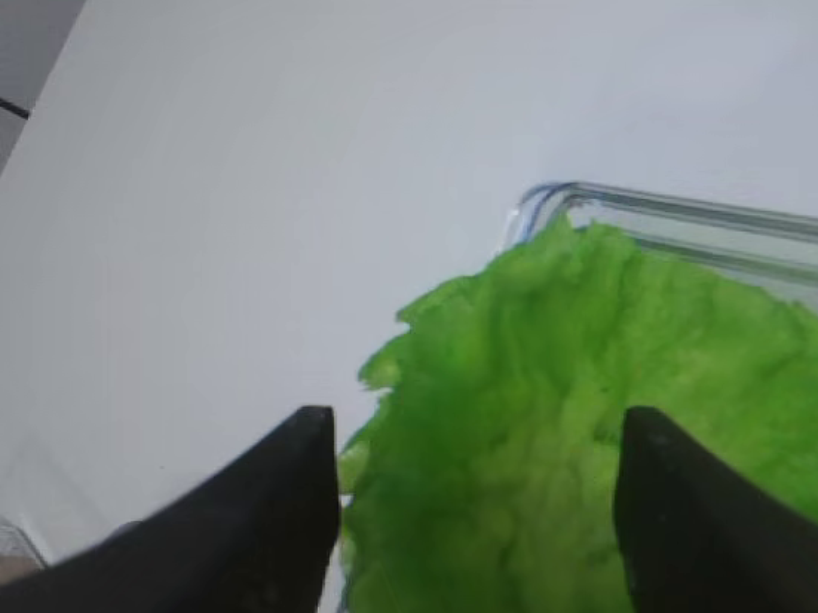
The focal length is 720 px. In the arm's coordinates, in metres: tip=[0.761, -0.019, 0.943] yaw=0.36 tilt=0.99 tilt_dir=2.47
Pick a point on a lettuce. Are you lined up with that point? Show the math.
Lettuce: at (486, 572)
Spot straight below the gripper: (703, 528)
Gap right in the image ≈ -0.021 m
Gap up in the image ≈ -0.015 m
Image right, in the arm's axes = (cos(yaw), sin(yaw)) = (cos(0.36), sin(0.36)) = (0.936, 0.352)
Image up, in the arm's axes = (-sin(yaw), cos(yaw)) = (-0.352, 0.936)
Move = gap right · image right + gap up · image up = -0.021 · (0.936, 0.352) + (-0.015) · (-0.352, 0.936) = (-0.014, -0.021) m
Goal = tip + move = (0.761, -0.019) + (-0.014, -0.021) = (0.747, -0.040) m
Distance to move = √((-0.014)² + (-0.021)²) = 0.025 m
Lined up (within 0.02 m)? 0.025 ≥ 0.02, so no
